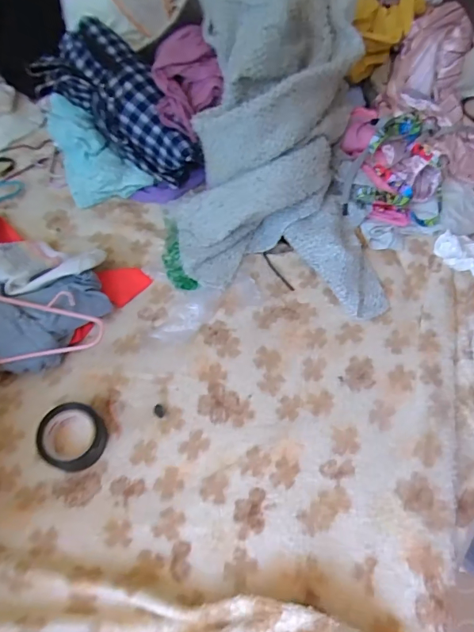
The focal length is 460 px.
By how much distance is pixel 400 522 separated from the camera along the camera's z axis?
0.45 m

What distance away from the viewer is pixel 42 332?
0.51 metres

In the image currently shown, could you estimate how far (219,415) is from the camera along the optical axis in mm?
512

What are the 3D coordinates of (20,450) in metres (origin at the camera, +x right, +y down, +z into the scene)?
(-0.235, 0.145, 0.488)

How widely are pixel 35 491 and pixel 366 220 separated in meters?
0.52

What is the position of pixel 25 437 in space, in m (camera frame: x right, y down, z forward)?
(-0.232, 0.133, 0.494)

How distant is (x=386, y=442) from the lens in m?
0.50

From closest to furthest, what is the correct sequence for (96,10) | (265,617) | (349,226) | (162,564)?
(265,617)
(162,564)
(349,226)
(96,10)

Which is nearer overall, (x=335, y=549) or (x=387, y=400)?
(x=335, y=549)

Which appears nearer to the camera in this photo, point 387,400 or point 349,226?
point 387,400

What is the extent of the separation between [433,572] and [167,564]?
248 millimetres

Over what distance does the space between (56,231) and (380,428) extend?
49.9 centimetres

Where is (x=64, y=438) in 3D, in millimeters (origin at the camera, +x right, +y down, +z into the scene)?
(-182, 129, 477)

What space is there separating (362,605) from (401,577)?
45 mm

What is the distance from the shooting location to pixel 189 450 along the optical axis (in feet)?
1.62

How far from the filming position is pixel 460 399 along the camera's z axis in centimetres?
53.5

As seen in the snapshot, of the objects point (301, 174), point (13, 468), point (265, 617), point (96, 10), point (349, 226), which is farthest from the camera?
point (96, 10)

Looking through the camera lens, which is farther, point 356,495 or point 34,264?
point 34,264

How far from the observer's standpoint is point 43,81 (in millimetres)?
639

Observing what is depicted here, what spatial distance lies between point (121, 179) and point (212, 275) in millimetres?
207

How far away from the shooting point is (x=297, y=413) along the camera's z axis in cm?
52.0

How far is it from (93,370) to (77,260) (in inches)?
5.52

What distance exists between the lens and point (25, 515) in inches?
18.01
